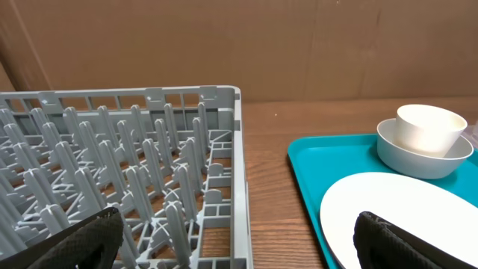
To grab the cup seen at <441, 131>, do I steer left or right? Right.
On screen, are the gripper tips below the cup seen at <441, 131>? Yes.
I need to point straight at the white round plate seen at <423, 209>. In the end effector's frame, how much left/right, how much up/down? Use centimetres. Right: 22.3 cm and down: 13.6 cm.
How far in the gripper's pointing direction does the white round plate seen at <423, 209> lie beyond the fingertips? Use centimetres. 15.1 cm.
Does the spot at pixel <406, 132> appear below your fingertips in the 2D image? No.
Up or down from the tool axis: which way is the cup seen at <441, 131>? Down.
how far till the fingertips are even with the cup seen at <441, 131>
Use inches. 7.9 in.
